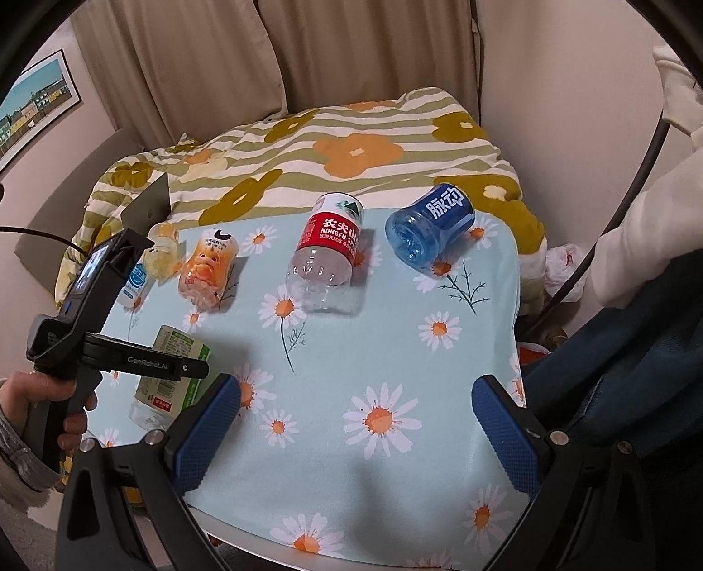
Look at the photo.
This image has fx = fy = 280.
Compute the norm of the vector from the green cup at column 166, row 393 to pixel column 221, row 94. I need it in meters. Answer: 1.624 m.
What's the camera's distance to the green cup at column 166, row 393, in meters? Answer: 0.201 m.
Compute the depth difference, the striped blanket at column 353, row 140 minus pixel column 460, row 160. I need it in meters. Answer: 0.198 m.
Tell me how far into the scene pixel column 221, row 94 sits, measured from the camera. I need it in meters. Answer: 1.164 m.
